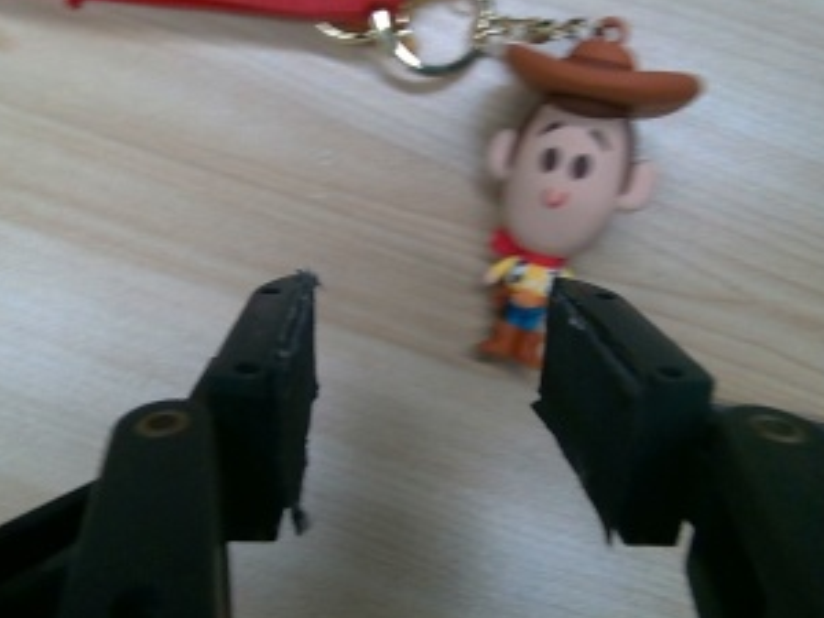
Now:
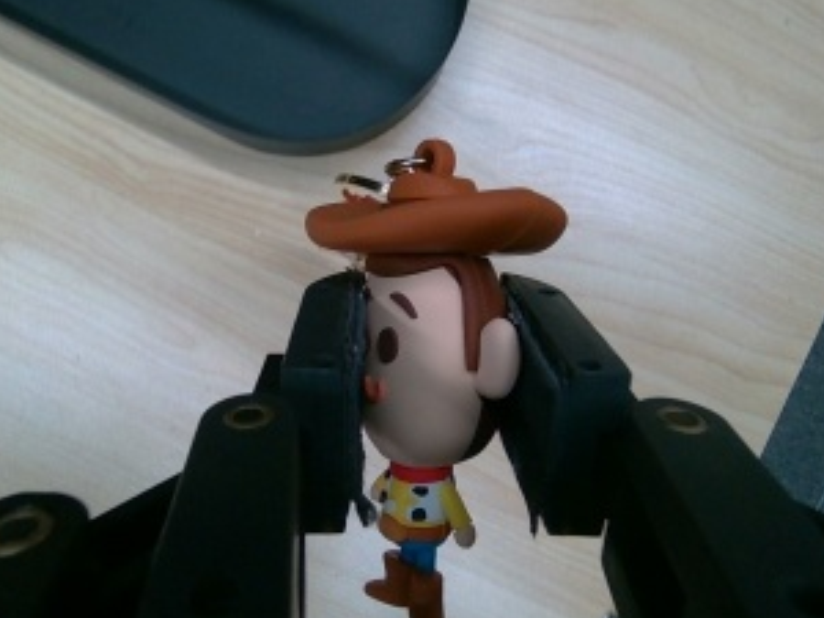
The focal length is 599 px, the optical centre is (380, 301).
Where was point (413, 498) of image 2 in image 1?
moved
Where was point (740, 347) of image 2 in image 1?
out of view
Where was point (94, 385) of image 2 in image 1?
out of view
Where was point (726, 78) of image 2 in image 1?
out of view
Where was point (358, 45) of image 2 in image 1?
out of view
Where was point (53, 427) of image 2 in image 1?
out of view
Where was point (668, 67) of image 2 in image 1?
out of view
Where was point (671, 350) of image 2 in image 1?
out of view
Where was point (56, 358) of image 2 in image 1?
out of view
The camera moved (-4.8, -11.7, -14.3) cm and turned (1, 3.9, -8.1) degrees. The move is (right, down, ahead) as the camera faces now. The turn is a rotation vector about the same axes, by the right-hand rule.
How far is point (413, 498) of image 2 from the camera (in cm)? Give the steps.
In image 1: it moved, so can't triangulate
Depth ≈ 9.3 cm
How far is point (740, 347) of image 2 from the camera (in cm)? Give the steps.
In image 1: out of view, so can't triangulate
Depth ≈ 29.7 cm
